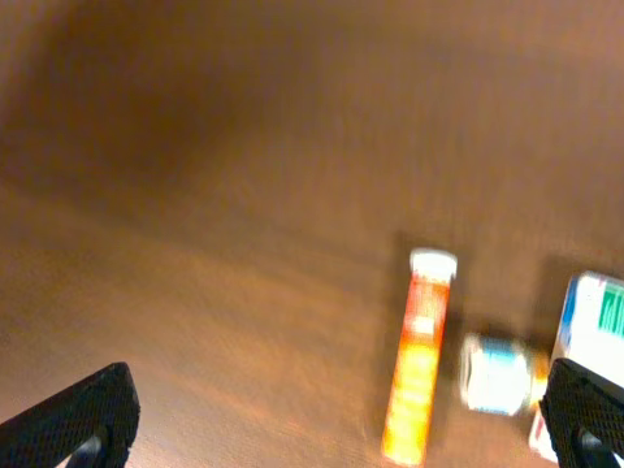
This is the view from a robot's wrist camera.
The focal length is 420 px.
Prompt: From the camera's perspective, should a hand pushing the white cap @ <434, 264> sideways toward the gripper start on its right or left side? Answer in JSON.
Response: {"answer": "right"}

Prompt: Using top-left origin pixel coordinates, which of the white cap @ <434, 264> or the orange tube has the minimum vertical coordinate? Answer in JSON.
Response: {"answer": "the white cap"}

